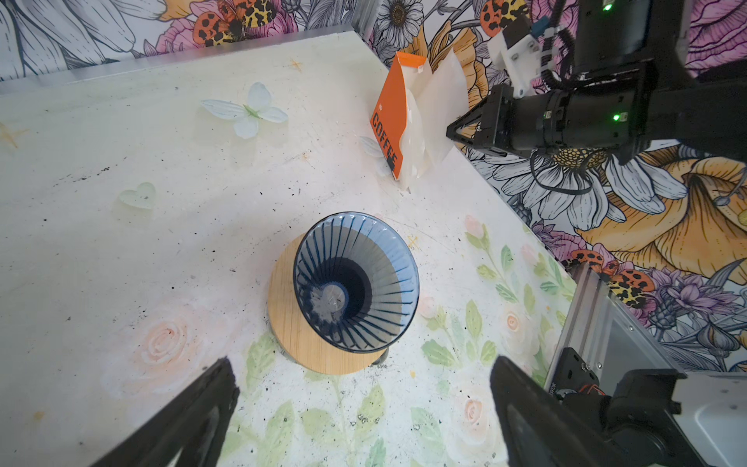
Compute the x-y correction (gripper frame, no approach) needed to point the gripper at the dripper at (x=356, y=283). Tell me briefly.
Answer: You'd move 0.006 meters left and 0.068 meters down.
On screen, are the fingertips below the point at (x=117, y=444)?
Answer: No.
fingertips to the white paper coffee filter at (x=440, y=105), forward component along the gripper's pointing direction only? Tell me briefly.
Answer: Around 0.355 meters to go.
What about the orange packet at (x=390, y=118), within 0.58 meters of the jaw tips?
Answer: yes
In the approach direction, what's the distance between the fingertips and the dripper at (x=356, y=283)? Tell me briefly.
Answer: 0.136 meters.
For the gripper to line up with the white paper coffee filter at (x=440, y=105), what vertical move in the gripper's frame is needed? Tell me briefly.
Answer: Shift 0.061 meters up to line up.
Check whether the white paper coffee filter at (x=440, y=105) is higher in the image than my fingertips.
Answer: Yes.
